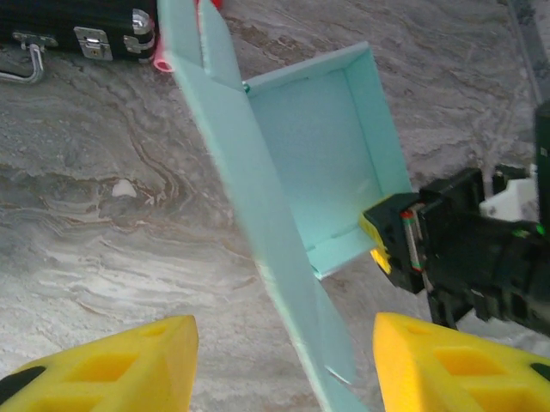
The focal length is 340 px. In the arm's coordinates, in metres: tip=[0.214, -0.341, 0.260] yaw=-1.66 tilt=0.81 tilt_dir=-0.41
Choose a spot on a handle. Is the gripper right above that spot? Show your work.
Handle: pixel (35, 51)
Where the gripper would land: (203, 319)
Error right in the picture ≈ -0.172 m
Error up in the picture ≈ 0.238 m
Picture right, in the arm's axes = (cos(yaw), sin(yaw)) = (cos(-1.66), sin(-1.66)) = (-0.089, -0.996)
Picture up, in the arm's axes = (-sin(yaw), cos(yaw)) = (0.996, -0.089)
Move = error right × picture right + error up × picture up = -0.172 × (-0.089, -0.996) + 0.238 × (0.996, -0.089) = (0.252, 0.150) m
Target = tip + move = (0.214, -0.341) + (0.252, 0.150) = (0.466, -0.191) m
Distance to move = √(0.252² + 0.150²) = 0.293 m
Lined up (within 0.02 m)? 0.293 ≥ 0.02, so no
